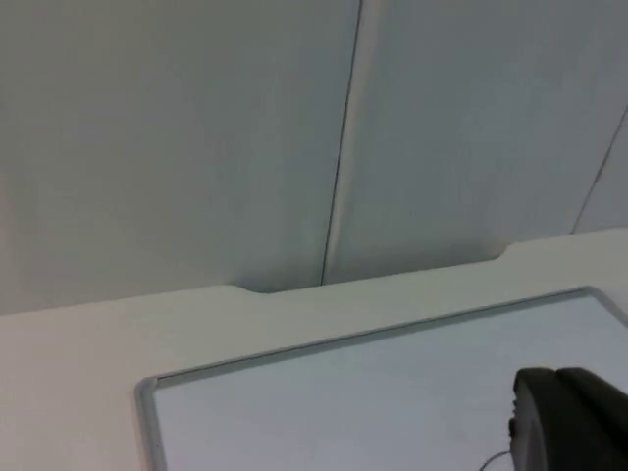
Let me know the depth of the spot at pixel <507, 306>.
approx. 751mm

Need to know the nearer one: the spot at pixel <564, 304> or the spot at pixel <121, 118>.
the spot at pixel <121, 118>

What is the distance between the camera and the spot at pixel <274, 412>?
approx. 585mm

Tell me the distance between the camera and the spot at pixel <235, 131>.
approx. 605mm

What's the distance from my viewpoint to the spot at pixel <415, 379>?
approx. 637mm

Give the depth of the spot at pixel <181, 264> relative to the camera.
approx. 694mm

